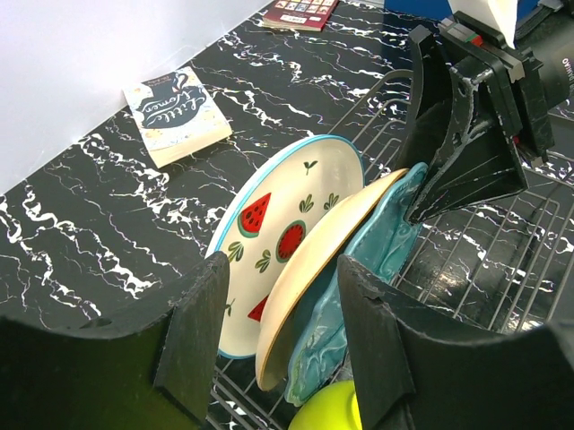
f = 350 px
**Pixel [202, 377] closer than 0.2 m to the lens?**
yes

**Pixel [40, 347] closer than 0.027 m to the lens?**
no

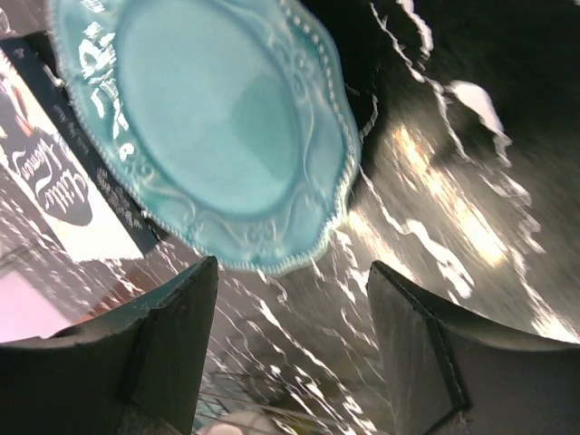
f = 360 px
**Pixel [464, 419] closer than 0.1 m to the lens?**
yes

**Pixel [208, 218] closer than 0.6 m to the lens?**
yes

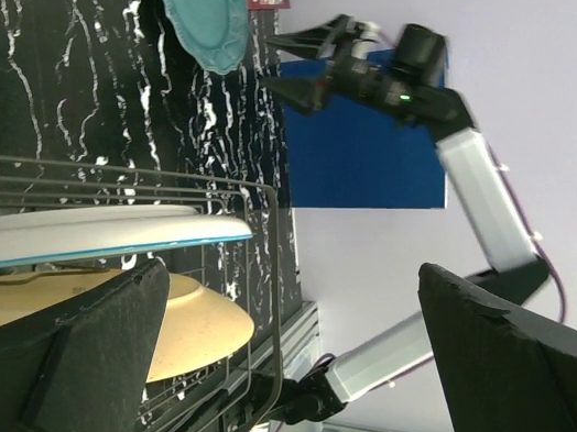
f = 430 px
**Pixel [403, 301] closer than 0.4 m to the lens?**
no

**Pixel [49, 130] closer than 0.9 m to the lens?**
yes

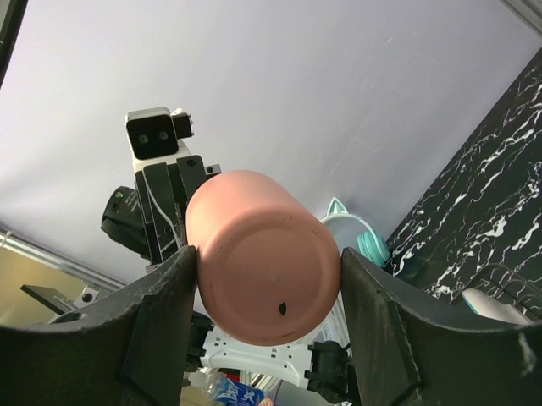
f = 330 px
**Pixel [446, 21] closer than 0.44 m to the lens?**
no

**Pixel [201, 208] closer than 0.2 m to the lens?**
yes

